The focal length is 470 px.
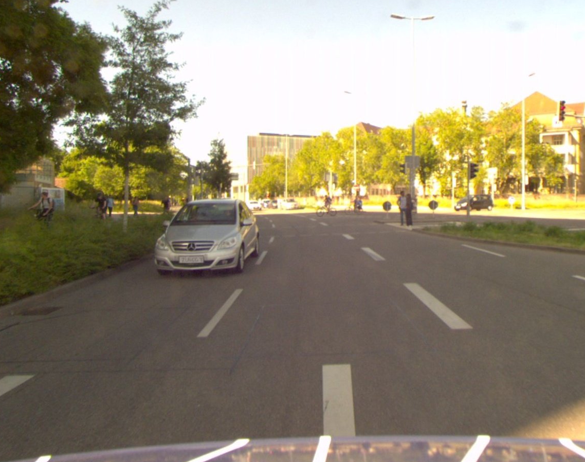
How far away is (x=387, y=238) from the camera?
1733cm

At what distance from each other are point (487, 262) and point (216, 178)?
2335cm

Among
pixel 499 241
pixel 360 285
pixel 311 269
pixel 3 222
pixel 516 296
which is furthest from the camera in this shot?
pixel 3 222

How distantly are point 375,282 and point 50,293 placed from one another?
5693mm

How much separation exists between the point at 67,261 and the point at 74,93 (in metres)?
6.85

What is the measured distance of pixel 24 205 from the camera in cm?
2744

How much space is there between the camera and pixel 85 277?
9.54 m

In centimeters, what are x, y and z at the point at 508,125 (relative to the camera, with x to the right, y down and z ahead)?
(3711, -1794, 7626)

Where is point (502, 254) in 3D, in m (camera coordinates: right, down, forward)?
(5.61, 0.60, 12.08)

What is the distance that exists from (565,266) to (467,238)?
17.7 feet

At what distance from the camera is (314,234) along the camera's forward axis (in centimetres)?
2083

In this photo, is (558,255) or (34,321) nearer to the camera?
(34,321)

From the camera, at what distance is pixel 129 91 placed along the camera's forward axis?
1324cm

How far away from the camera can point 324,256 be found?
13.4 meters

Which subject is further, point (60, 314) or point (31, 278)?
point (31, 278)

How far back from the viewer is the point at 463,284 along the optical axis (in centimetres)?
848

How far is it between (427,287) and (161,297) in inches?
188

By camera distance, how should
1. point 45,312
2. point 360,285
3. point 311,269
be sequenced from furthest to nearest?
point 311,269
point 360,285
point 45,312

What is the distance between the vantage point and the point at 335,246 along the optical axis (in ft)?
50.5

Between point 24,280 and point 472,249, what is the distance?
11.0 meters

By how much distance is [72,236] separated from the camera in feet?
35.9

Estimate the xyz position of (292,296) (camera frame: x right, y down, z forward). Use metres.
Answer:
(0.04, 1.12, 8.14)

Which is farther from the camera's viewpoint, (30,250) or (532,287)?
(30,250)
